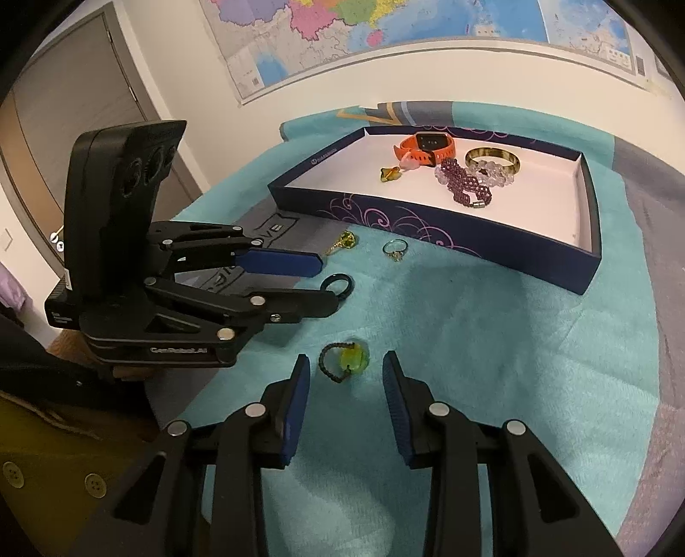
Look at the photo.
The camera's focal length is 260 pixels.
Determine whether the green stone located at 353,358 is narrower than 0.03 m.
Yes.
